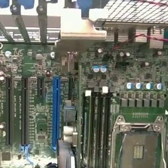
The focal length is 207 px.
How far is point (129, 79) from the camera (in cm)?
27.6
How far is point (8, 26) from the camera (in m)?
0.19
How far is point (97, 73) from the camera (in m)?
0.27
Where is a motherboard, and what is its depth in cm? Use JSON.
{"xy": [40, 120], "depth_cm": 27.6}
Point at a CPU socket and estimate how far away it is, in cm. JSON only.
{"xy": [138, 153], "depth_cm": 28.6}
